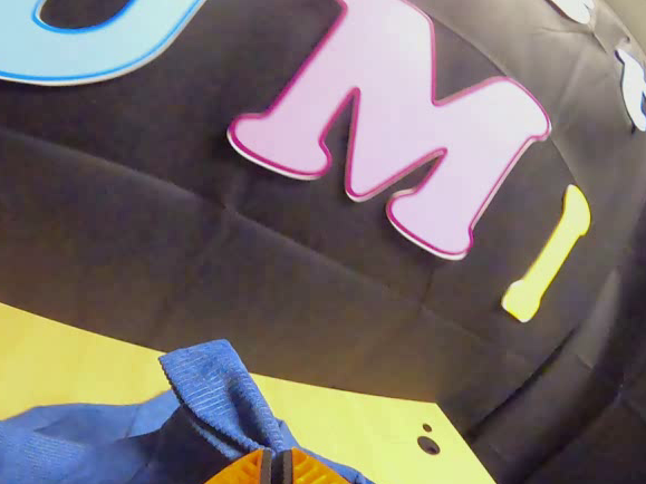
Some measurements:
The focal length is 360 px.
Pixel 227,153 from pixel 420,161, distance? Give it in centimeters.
Somewhere around 22.1 cm.
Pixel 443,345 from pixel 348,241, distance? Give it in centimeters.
Somewhere around 32.0 cm.
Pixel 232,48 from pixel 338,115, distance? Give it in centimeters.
Somewhere around 14.0 cm.
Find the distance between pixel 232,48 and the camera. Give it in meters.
Estimated at 0.318 m.
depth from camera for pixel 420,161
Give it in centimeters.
Approximately 41.0 cm.
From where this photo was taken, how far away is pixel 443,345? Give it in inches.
It's about 23.4 in away.
